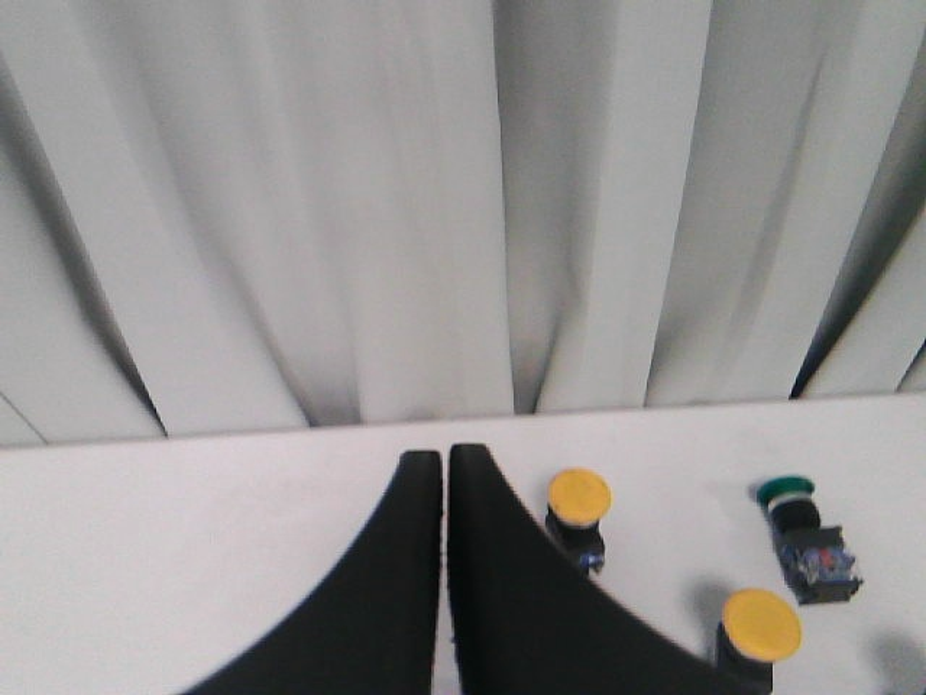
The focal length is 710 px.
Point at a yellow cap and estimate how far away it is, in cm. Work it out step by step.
Location: (760, 623)
Opposite edges: (729, 637), (794, 611)
Size in the image = sqrt((794 - 729)^2 + (637 - 611)^2) = 70 px
Real size: about 3.8 cm
Distance from the camera = focal length * real size / size in the image = 710 * 3.8 / 70 = 38.5 cm
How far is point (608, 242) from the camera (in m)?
0.443
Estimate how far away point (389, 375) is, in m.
0.550
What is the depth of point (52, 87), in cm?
36.5
